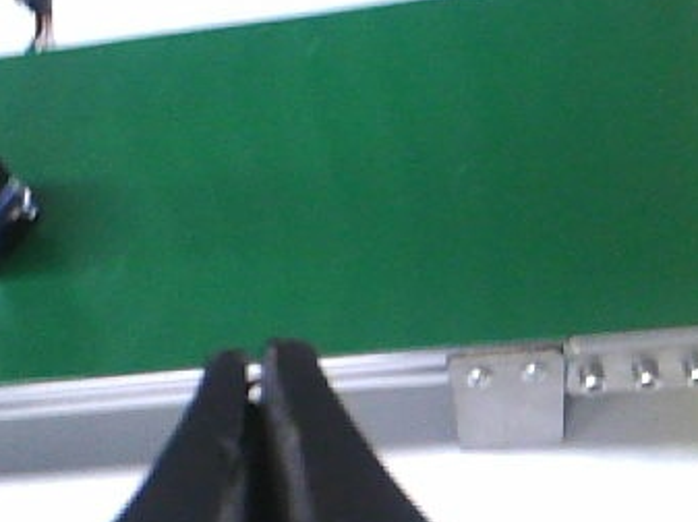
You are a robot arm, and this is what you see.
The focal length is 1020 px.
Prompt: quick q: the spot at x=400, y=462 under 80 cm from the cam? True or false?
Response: true

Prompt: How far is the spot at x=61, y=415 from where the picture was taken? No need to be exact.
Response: 32 cm

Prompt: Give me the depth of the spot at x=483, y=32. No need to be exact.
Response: 36 cm

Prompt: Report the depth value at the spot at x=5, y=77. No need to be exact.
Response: 38 cm

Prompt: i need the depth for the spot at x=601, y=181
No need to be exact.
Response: 32 cm

